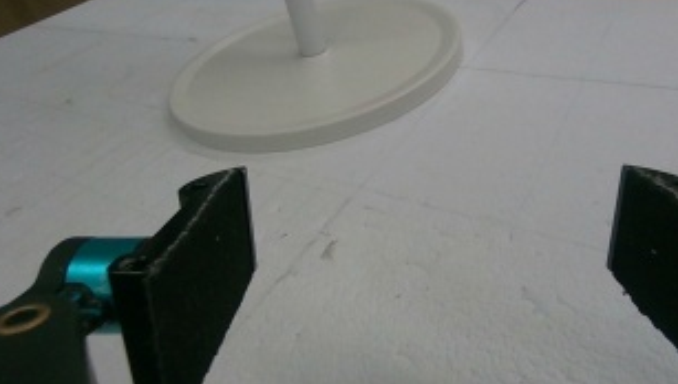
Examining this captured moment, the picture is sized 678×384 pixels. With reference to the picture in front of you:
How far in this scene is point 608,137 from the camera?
0.214 m

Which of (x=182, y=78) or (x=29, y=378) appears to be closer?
(x=29, y=378)

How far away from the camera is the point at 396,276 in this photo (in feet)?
0.602

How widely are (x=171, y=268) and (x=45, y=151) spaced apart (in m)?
0.324

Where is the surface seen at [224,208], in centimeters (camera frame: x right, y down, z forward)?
(-2.1, 0.3, 9.1)

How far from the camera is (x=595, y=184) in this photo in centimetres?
19.5

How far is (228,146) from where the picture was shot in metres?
0.283

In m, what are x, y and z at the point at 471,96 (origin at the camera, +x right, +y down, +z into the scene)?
(0.077, -0.056, 0.271)

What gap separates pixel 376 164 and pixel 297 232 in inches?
2.16

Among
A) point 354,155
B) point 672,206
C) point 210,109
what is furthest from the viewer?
point 210,109

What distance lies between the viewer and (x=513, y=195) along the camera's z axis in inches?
7.93

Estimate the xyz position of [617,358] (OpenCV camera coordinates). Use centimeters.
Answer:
(8.3, 5.0, 13.8)

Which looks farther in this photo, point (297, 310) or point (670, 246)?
point (297, 310)

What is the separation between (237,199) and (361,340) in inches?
3.52

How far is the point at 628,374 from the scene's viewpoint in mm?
134

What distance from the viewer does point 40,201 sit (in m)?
0.291

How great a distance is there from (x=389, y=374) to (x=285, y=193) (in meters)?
0.112

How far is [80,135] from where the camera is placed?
350 mm

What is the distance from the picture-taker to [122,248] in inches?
3.13

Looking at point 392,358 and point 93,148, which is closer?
point 392,358

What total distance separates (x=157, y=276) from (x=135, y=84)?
1.229 feet

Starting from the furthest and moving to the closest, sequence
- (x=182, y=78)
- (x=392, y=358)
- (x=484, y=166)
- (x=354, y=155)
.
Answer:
(x=182, y=78) → (x=354, y=155) → (x=484, y=166) → (x=392, y=358)

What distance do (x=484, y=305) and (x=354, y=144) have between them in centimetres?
12.4
